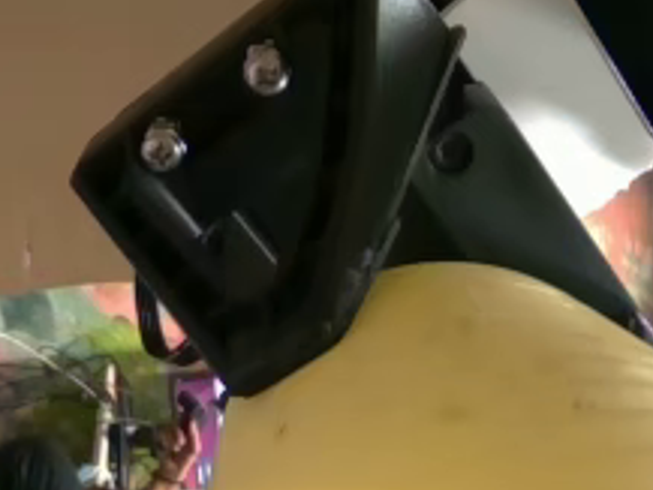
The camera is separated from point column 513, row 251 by 0.18 m.
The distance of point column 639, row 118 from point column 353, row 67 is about 0.09 m.
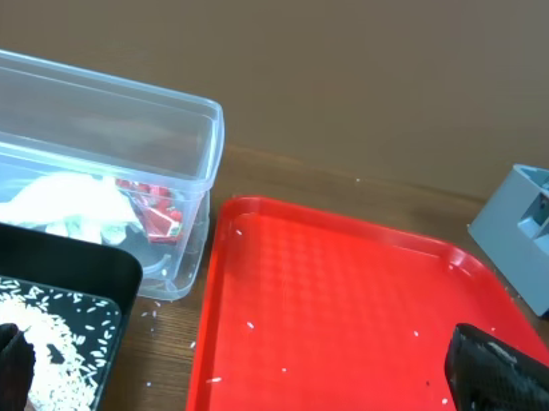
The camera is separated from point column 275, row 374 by 0.30 m.
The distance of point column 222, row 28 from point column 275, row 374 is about 0.42 m.
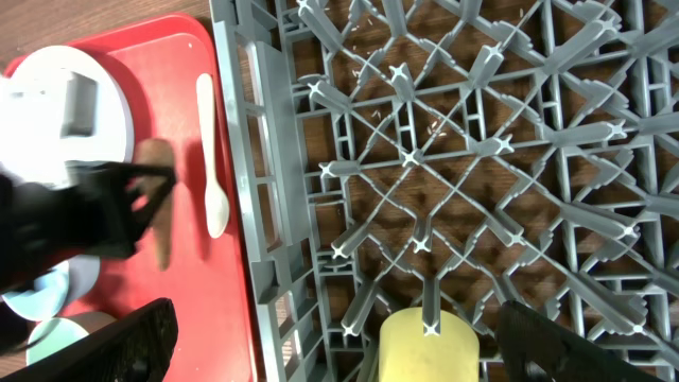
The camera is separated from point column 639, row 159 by 0.24 m.
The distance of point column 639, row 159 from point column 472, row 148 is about 0.11 m.
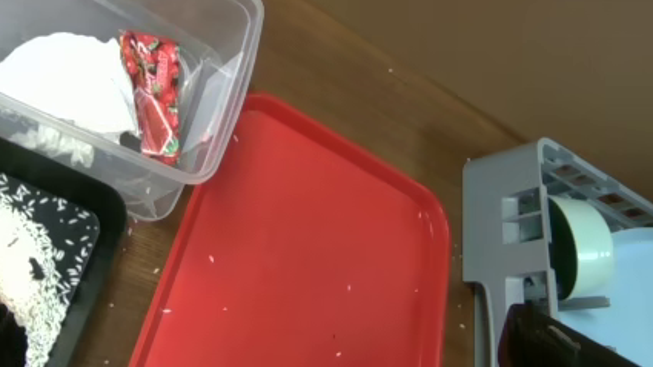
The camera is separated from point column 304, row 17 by 0.58 m.
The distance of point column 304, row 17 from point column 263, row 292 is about 0.32 m.
